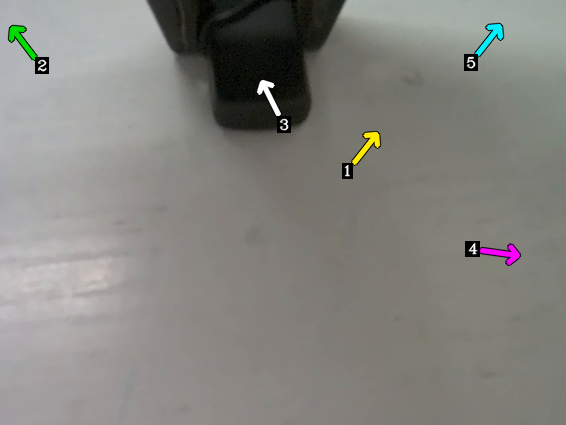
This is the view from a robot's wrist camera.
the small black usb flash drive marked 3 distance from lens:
80 millimeters
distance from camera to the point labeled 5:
99 millimeters
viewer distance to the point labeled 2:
92 millimeters
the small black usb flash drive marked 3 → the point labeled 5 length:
50 millimeters
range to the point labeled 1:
80 millimeters
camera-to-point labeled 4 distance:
68 millimeters
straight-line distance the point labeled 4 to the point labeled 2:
98 millimeters
